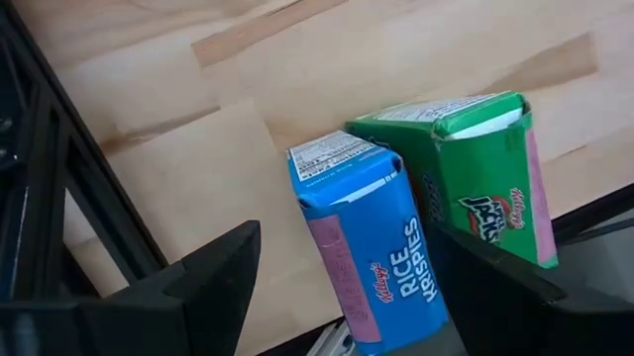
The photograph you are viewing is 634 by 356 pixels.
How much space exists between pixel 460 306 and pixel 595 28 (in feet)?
0.94

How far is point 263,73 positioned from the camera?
21.4cm

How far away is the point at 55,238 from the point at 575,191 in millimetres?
374

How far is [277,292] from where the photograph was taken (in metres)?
0.25

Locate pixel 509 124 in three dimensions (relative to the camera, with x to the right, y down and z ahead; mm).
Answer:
(68, -20, 113)

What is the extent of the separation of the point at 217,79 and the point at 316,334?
0.695ft

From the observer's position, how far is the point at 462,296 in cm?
8.5

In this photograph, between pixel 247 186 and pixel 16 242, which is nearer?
pixel 16 242

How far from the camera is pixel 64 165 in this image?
17.6 centimetres

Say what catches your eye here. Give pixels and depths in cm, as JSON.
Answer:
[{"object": "blue box", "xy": [368, 237], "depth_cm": 10.6}]

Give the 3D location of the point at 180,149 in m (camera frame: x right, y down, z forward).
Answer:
(-0.093, -0.021, 0.215)

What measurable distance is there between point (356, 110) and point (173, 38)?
12.8 centimetres

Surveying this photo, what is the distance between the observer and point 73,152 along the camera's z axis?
0.635 ft

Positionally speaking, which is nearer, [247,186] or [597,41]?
[247,186]

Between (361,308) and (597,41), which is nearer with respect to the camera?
(361,308)

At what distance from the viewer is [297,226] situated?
243 mm

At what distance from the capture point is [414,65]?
0.758 feet

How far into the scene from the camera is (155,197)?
219mm
